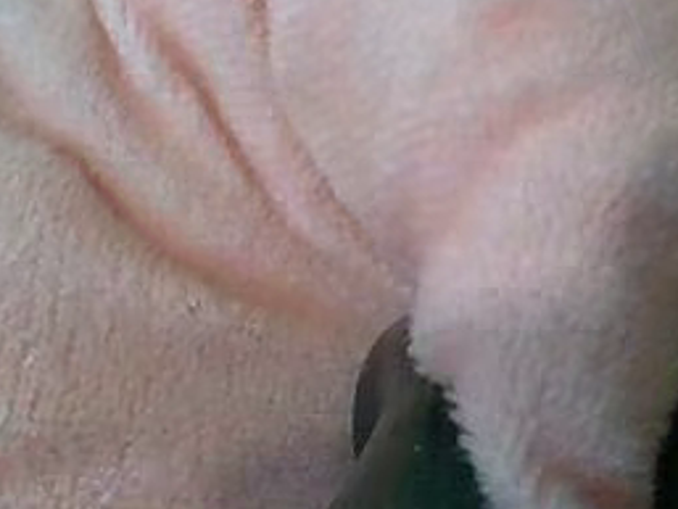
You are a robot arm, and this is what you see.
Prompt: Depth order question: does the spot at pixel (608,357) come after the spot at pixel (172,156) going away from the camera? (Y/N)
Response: N

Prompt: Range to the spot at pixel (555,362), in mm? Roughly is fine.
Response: 63

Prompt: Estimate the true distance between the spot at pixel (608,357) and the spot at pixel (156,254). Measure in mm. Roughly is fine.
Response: 56

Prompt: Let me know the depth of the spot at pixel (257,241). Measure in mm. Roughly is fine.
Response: 106

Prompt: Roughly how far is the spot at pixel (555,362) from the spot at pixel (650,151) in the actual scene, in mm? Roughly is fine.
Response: 17

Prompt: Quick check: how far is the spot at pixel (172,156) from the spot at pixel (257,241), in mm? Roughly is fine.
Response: 12

